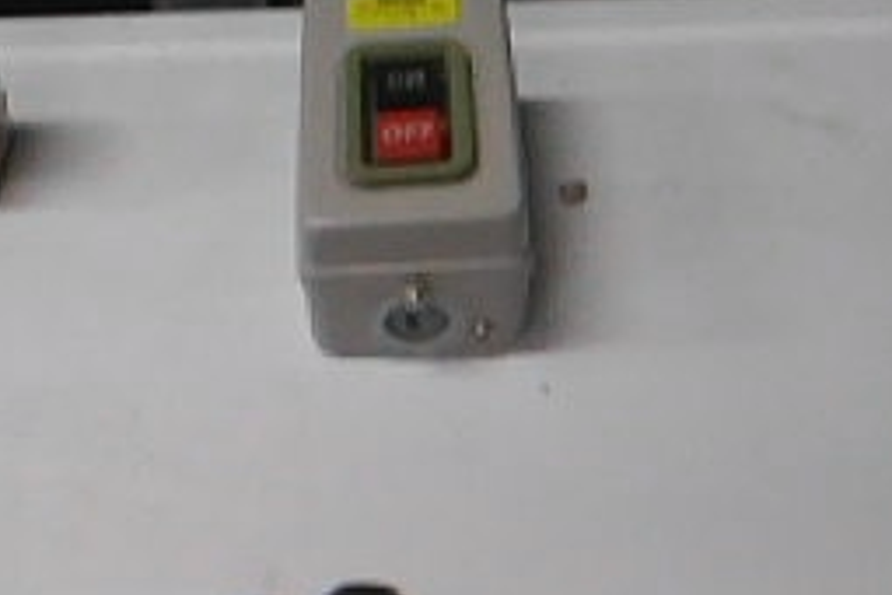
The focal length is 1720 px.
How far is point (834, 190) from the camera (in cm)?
48.3
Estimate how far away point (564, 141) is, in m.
0.505
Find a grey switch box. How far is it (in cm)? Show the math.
Location: (411, 141)
Edge pixels: (299, 166), (522, 166)
Size in pixels = 522 - 299 = 223 px
True size ≈ 5.6 cm
Distance = focal length × true size / size in pixels = 1720 × 5.6 / 223 = 43.2 cm
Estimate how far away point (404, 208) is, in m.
0.419
